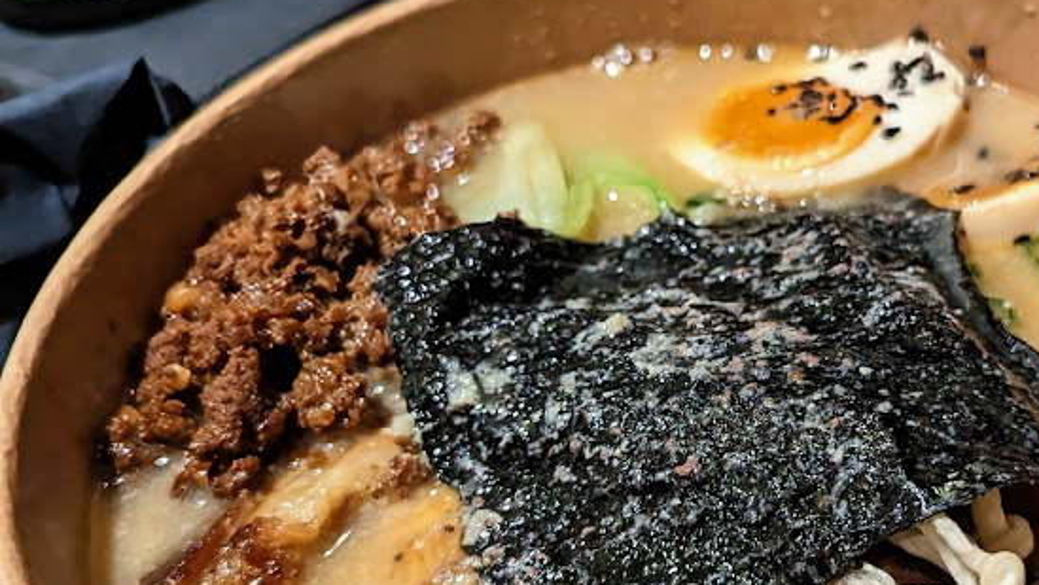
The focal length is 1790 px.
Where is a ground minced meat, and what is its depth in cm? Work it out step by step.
Position in the image: (286, 309)
Edge pixels: (120, 472), (475, 112)
Size in pixels = sqrt((475 - 120)^2 + (472 - 112)^2) = 506 px
Real size: about 6.2 cm
Depth = focal length * real size / size in pixels = 1790 * 6.2 / 506 = 21.9 cm
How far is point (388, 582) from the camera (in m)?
0.198
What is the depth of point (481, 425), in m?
0.200
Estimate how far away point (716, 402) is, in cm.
19.0
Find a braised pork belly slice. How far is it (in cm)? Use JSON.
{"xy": [248, 567], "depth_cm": 19.7}
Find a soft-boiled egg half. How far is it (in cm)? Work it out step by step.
Position in the image: (827, 118)
Edge pixels: (680, 159), (964, 80)
Size in pixels = sqrt((964 - 680)^2 + (159 - 80)^2) = 295 px
Real size: about 4.0 cm
Depth = focal length * real size / size in pixels = 1790 * 4.0 / 295 = 24.3 cm
